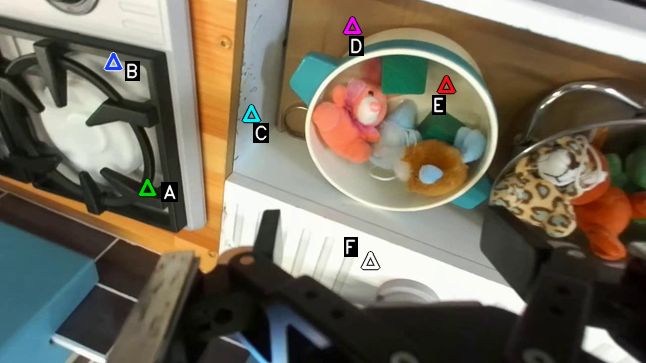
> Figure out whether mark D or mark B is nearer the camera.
mark B
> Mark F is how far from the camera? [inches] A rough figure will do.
11 inches
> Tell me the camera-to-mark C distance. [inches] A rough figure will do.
11 inches
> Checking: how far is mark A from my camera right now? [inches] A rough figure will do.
10 inches
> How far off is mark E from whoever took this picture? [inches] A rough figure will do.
10 inches
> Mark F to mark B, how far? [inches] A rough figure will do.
8 inches
